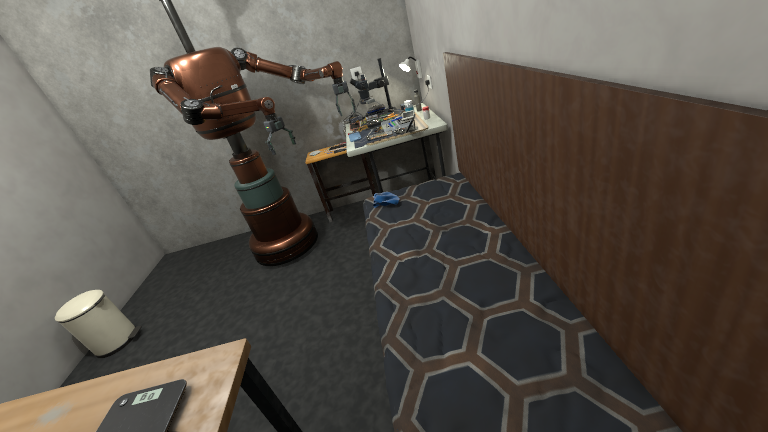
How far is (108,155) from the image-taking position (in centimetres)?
259.7

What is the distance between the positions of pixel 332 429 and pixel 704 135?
1.495 meters

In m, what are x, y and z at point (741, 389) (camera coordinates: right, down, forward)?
(0.586, 0.284, 0.531)

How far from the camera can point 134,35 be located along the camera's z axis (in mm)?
2232

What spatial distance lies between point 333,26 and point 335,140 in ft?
2.742

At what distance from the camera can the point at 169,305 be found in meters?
2.371

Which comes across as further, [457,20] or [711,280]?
[457,20]

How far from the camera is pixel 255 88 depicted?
248.1 centimetres

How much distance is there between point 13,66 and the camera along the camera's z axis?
7.136 feet

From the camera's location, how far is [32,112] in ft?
7.276

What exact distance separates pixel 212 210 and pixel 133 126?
86.2cm

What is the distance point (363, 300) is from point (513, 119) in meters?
1.311

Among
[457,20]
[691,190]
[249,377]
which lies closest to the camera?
[691,190]

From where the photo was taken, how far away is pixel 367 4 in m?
2.299

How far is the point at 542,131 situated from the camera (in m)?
0.923

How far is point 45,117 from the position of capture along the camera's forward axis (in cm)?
229.9

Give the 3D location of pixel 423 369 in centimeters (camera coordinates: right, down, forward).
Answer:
(11.7, 45.3, 95.7)

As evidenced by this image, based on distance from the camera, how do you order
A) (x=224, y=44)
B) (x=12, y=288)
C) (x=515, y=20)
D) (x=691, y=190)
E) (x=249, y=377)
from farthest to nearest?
1. (x=224, y=44)
2. (x=12, y=288)
3. (x=515, y=20)
4. (x=249, y=377)
5. (x=691, y=190)

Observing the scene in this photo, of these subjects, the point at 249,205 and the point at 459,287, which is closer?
the point at 459,287

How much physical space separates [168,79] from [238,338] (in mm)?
1492

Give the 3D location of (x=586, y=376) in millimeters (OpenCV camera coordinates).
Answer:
(521, 413, 833)

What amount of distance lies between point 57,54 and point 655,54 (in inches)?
129.99

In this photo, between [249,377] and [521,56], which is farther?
[521,56]
